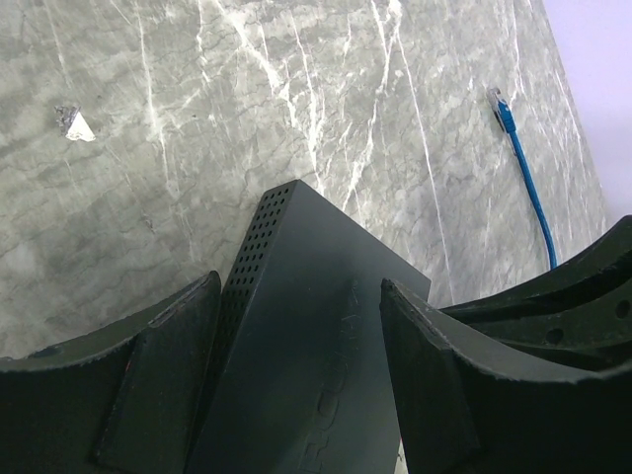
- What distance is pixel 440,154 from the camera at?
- Roughly 28.0 cm from the viewpoint.
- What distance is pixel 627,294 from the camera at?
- Roughly 14.2 cm from the viewpoint.
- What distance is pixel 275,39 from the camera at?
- Roughly 19.2 cm from the viewpoint.
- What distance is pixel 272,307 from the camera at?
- Roughly 13.7 cm from the viewpoint.
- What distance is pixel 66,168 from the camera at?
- Roughly 12.6 cm from the viewpoint.
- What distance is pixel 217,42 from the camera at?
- Roughly 17.0 cm from the viewpoint.
